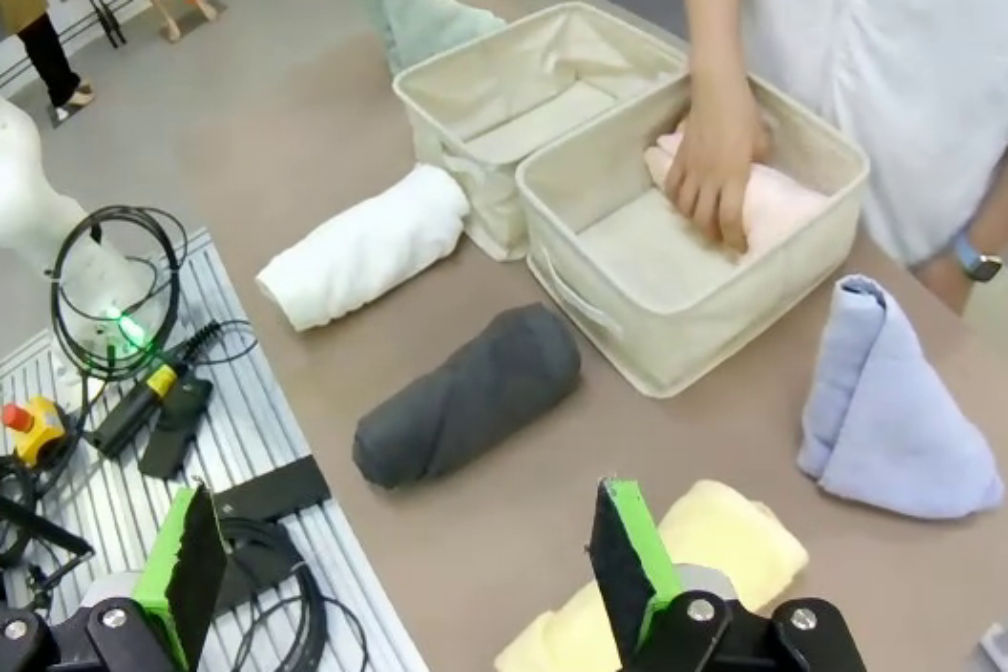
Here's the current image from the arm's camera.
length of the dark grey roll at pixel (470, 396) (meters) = 0.215
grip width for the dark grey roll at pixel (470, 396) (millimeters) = 85
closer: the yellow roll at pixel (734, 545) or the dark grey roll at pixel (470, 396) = yellow roll
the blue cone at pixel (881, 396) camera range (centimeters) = 41.1
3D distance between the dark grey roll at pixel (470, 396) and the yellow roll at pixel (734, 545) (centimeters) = 24.3
